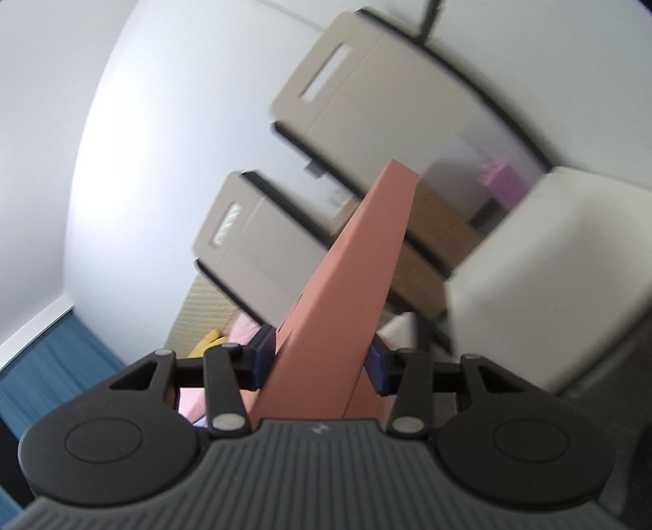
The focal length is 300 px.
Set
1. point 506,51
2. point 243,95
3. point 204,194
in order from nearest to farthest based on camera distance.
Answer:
point 506,51 < point 243,95 < point 204,194

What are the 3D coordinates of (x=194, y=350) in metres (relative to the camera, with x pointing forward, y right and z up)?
(2.080, -0.921, -0.649)

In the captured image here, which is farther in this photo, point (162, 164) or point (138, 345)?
point (138, 345)

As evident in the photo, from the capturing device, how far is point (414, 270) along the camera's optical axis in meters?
1.11

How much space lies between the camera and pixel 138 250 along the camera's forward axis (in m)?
2.02

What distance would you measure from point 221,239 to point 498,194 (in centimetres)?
101.6

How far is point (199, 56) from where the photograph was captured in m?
1.33

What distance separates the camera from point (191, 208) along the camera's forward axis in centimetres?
174.4

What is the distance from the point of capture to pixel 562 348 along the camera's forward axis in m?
0.23

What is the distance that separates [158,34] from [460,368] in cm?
216.7

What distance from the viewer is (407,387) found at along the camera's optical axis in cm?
7.0

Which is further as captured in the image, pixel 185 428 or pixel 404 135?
pixel 404 135

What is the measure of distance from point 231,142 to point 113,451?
5.519 ft

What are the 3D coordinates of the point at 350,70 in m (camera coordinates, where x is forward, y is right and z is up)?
(0.505, 0.064, 0.374)

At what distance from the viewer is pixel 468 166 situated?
1273mm

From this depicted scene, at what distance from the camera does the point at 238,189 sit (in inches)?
27.23

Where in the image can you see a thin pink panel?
(355, 277)

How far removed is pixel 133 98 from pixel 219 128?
30.73 inches
